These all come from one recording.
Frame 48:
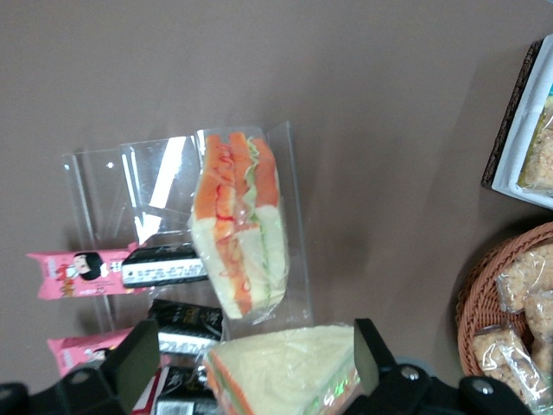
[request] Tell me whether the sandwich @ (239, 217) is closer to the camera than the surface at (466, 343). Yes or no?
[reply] Yes.
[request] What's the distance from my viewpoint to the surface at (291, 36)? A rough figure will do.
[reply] Its depth is about 0.40 m.
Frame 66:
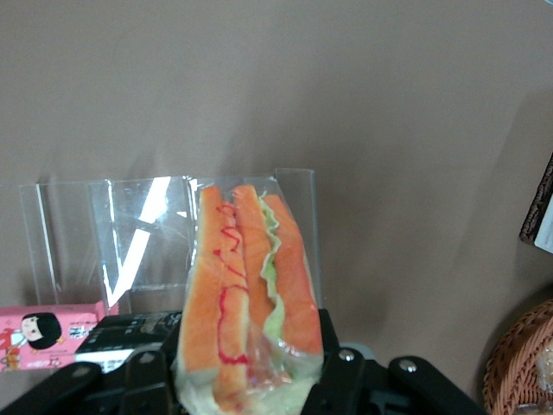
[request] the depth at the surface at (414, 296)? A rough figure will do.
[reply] Depth: 0.39 m.
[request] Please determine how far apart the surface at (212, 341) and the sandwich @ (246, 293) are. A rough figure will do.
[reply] It comes to 0.02 m.
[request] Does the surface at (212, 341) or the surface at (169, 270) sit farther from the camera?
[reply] The surface at (169, 270) lies farther out.
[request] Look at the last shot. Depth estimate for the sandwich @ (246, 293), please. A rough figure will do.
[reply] Approximately 0.13 m.
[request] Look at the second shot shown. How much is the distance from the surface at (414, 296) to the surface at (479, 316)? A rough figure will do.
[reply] Just about 0.09 m.
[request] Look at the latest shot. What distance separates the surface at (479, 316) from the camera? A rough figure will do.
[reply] I'd say 0.40 m.
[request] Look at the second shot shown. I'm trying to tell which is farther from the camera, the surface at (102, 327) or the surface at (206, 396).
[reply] Looks like the surface at (102, 327).
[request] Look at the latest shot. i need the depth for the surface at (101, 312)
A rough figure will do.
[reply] I'd estimate 0.29 m.
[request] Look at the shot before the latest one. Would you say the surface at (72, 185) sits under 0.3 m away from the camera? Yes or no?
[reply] No.
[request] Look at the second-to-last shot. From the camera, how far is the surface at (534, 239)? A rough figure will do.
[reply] 0.42 m from the camera.
